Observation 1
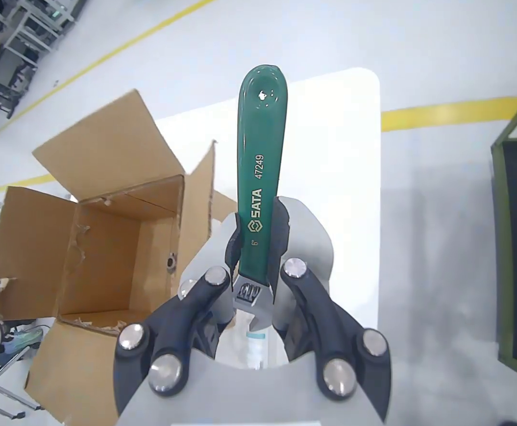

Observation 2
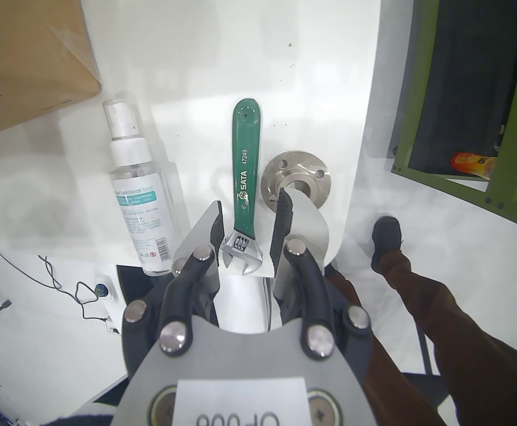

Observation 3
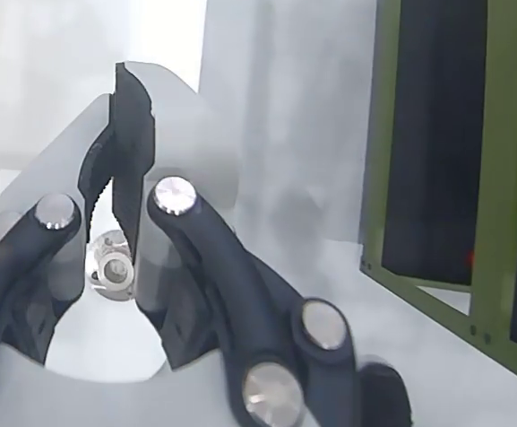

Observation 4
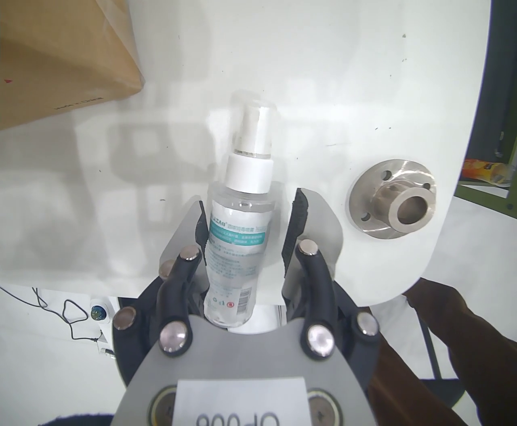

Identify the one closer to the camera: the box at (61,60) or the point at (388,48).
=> The box at (61,60) is in front.
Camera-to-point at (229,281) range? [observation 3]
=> The point at (229,281) sits about 80 mm away.
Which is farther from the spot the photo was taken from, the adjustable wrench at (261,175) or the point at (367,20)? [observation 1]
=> The point at (367,20) is further away.
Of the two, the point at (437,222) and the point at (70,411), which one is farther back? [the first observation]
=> That's the point at (437,222).
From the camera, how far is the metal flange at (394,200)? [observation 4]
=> Its depth is about 110 mm.
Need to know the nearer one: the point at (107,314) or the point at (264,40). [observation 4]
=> the point at (264,40)
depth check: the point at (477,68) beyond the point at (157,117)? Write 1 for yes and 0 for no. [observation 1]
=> 0
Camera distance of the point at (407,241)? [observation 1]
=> The point at (407,241) sits about 846 mm away.
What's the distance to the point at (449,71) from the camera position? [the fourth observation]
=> The camera is 105 mm from the point at (449,71).
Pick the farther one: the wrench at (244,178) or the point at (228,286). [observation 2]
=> That would be the point at (228,286).
